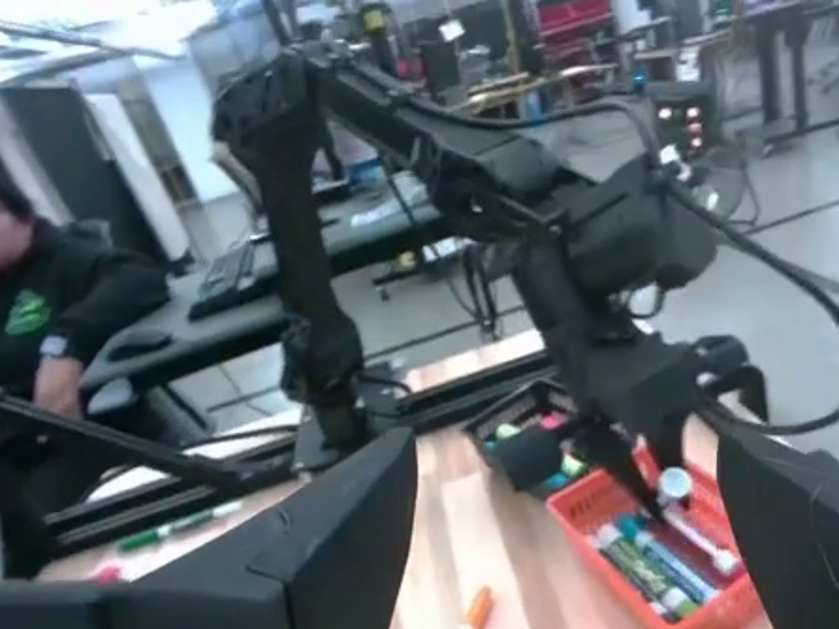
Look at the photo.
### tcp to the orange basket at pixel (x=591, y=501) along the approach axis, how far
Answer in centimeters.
31.9

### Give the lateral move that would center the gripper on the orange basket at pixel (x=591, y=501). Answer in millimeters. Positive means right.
+56

